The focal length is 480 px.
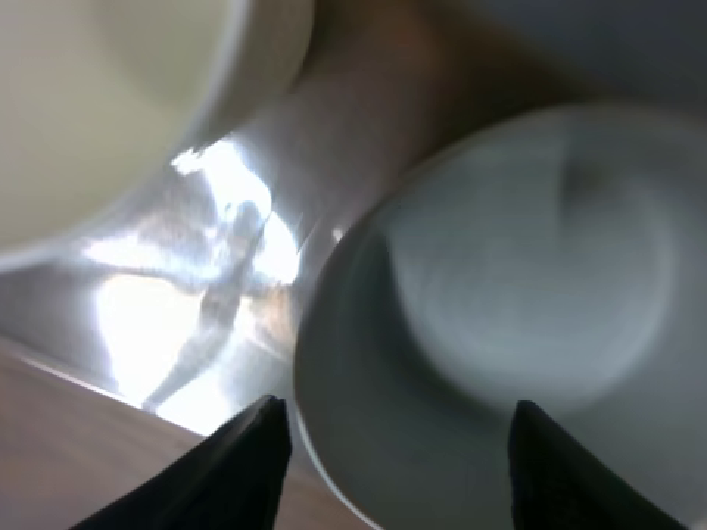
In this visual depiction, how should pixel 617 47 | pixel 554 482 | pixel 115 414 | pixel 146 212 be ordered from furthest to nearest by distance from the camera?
pixel 115 414
pixel 146 212
pixel 617 47
pixel 554 482

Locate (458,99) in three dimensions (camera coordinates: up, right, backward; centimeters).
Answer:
(4.6, 2.9, -13.0)

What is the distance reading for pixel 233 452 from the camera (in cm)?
7.0

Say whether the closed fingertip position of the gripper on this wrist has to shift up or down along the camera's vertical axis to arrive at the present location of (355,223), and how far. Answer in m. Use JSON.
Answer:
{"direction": "up", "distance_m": 0.047}

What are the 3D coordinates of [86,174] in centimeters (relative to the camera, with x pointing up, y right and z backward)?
(2.6, -7.6, -14.2)

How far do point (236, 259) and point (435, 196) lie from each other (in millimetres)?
63

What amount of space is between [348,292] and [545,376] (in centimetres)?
7.3

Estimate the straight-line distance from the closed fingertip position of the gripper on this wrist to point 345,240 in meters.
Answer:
0.066

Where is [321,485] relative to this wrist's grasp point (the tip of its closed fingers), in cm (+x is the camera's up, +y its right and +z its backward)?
(-4.9, -2.0, -8.8)

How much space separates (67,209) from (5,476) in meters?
0.113

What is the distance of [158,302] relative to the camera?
0.156 metres

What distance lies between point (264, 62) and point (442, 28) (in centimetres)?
4.8

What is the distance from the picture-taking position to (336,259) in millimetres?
145

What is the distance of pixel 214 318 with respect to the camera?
0.158m

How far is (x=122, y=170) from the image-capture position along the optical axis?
14.1 centimetres

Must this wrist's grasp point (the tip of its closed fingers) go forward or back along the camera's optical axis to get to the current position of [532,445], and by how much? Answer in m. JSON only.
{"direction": "back", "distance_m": 0.017}

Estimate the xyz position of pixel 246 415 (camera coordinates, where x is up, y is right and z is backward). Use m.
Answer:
(-0.026, -0.018, -0.084)

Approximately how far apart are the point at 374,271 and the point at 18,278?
0.110 meters

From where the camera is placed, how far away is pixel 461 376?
157 millimetres

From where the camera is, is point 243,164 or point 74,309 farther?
point 74,309

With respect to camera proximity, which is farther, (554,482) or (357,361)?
(357,361)

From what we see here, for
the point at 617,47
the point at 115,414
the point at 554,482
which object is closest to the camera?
the point at 554,482

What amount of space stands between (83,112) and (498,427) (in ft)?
0.511

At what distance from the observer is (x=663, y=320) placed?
14.4 cm

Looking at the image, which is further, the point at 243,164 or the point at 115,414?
the point at 115,414

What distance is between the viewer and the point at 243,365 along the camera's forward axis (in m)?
0.164

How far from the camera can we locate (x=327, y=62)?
0.421 feet
